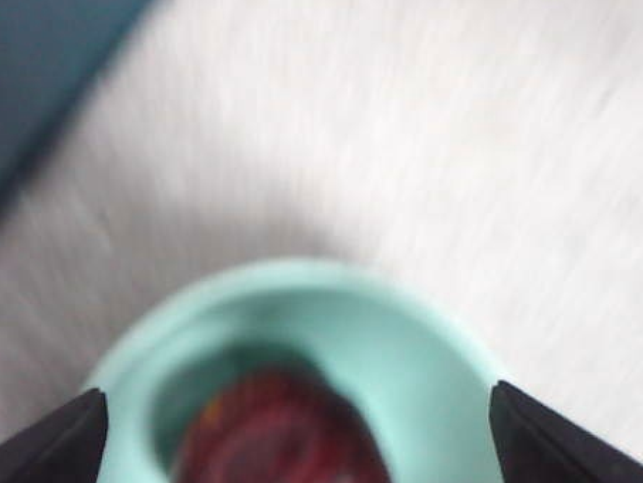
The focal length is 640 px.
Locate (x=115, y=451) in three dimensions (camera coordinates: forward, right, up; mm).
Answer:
(194, -62, -64)

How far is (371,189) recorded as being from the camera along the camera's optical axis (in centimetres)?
22.6

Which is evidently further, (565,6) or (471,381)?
(565,6)

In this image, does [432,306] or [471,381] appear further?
[432,306]

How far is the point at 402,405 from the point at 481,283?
53 millimetres

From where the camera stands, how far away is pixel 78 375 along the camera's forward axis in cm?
20.3

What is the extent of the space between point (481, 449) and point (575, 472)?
94mm

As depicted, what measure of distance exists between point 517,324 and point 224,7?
15.0 cm

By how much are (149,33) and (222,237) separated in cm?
7.5

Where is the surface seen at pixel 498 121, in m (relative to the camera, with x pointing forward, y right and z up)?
(0.235, 0.064, 0.043)

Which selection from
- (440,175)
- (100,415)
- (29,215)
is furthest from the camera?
(440,175)

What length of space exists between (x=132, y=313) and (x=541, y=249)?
14.3 cm

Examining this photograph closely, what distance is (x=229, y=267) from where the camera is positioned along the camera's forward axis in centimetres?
21.5

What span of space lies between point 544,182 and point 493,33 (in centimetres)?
5.8

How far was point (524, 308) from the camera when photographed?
22.7 centimetres

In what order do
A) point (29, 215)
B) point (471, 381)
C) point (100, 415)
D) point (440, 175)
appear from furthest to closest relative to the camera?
point (440, 175)
point (29, 215)
point (471, 381)
point (100, 415)

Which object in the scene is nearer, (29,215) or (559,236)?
(29,215)

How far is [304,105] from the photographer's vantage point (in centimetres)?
22.6

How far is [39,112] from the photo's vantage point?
0.21 metres

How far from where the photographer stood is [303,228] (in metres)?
0.22

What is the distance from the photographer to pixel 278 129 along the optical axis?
0.734 feet

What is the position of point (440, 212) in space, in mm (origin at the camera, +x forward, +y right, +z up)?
(228, 42, 10)

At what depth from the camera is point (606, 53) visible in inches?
9.65
